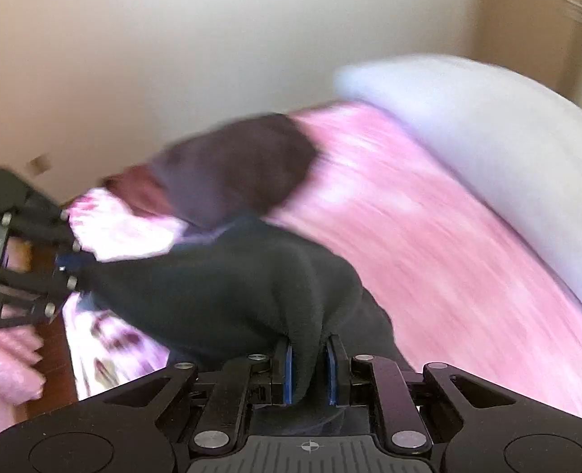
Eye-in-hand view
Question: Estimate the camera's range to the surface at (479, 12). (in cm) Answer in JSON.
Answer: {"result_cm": 132.6}

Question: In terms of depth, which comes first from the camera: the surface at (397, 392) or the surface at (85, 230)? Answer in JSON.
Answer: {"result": "surface at (397, 392)"}

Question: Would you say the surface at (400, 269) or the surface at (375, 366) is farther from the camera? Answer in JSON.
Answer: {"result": "surface at (400, 269)"}

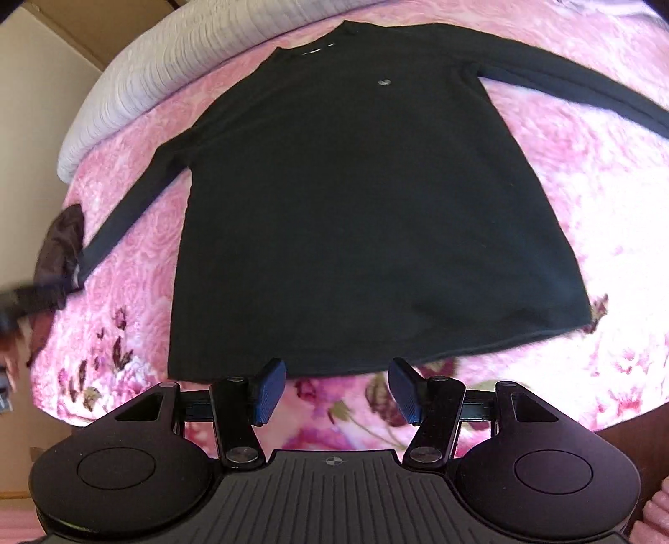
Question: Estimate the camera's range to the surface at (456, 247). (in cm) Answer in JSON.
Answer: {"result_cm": 32.1}

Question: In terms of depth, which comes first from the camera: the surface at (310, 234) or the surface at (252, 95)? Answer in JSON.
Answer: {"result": "surface at (310, 234)"}

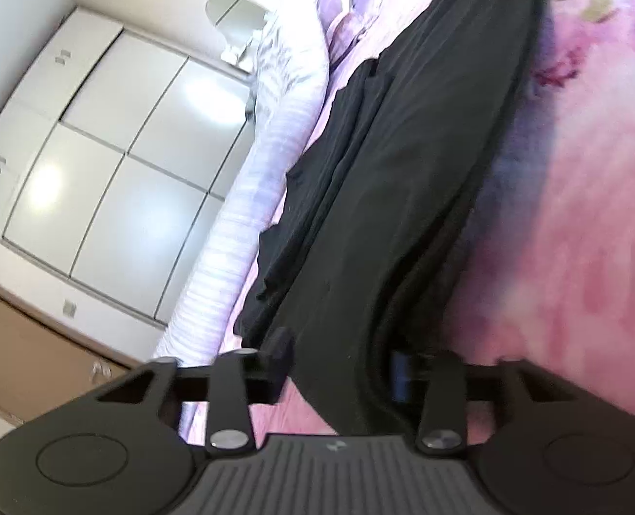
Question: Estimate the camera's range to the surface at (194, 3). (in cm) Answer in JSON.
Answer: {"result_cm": 173.0}

